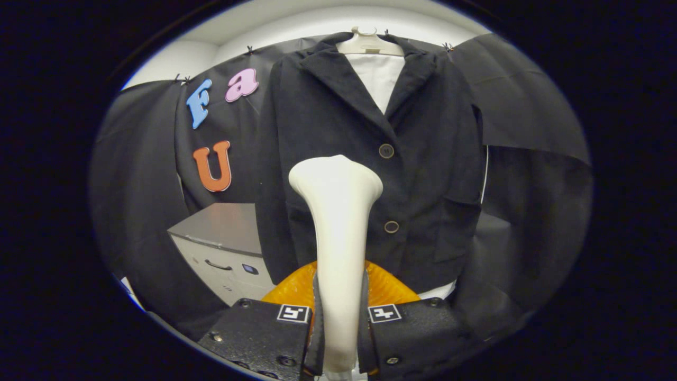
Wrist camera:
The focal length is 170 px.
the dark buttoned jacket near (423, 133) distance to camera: 23.6 centimetres
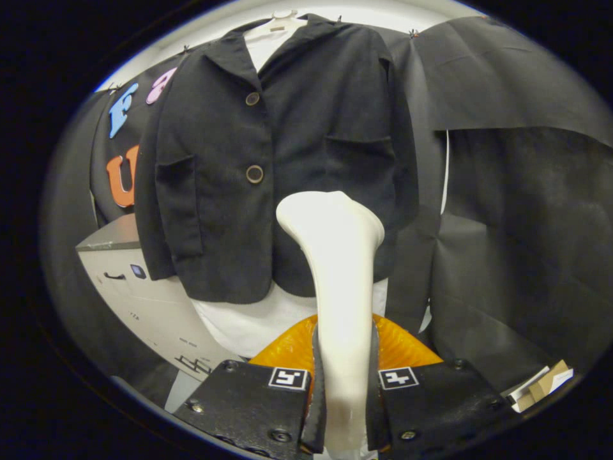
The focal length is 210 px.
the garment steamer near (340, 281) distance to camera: 11.4 centimetres
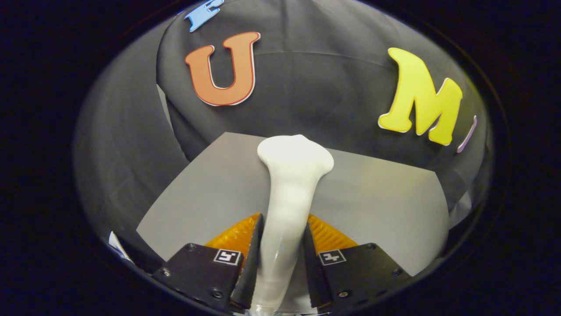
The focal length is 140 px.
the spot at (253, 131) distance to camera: 47.3 centimetres
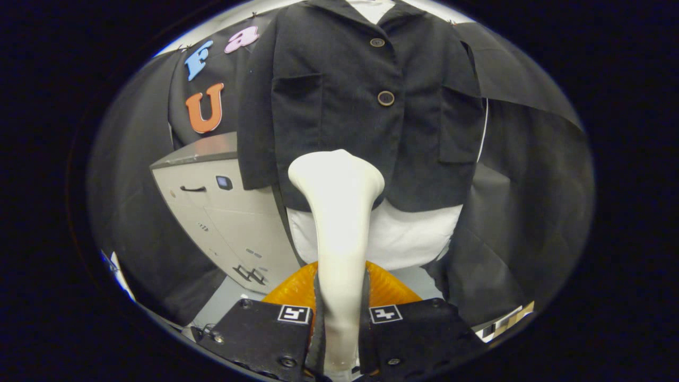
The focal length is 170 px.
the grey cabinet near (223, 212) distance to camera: 37.7 centimetres
